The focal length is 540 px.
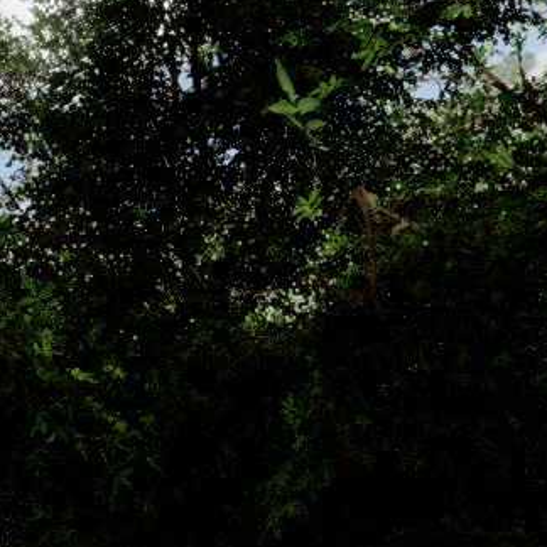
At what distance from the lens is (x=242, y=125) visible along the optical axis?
15.7 ft

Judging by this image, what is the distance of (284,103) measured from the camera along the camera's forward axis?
51.2 inches

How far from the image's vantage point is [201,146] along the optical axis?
523cm

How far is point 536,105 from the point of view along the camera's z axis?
255 cm

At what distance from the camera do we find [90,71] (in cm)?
386

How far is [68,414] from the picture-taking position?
150 centimetres
